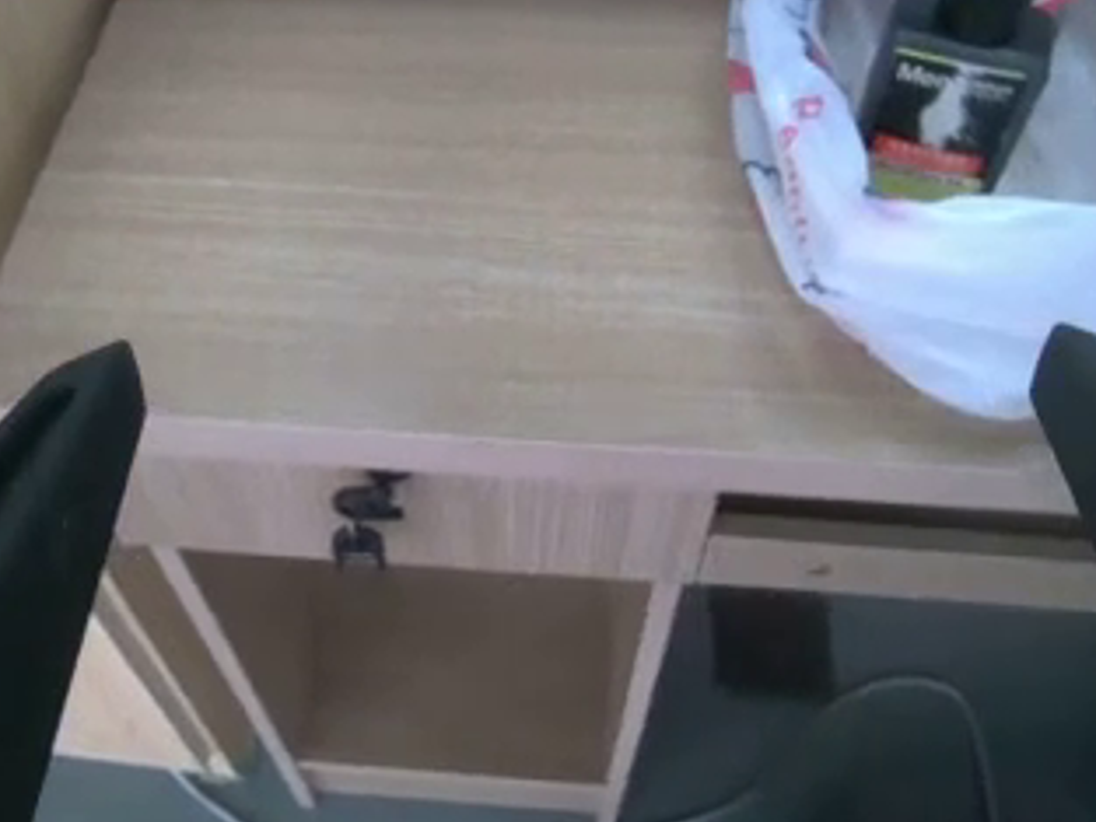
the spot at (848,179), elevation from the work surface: 3 inches.
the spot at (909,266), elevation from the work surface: 3 inches.
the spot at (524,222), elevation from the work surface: 0 inches.
